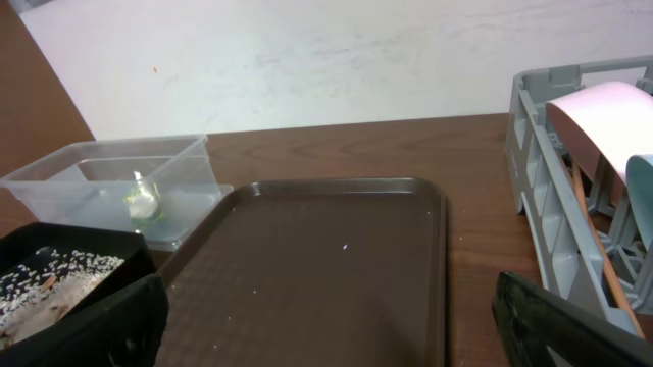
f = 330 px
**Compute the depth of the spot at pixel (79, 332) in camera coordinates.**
6cm

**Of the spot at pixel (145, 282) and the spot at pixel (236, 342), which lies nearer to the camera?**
The spot at pixel (145, 282)

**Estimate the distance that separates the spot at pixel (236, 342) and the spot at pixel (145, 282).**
23cm

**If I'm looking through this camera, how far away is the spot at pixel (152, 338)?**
9cm

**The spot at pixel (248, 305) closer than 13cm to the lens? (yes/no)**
No

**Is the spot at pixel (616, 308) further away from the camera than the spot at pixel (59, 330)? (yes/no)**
Yes

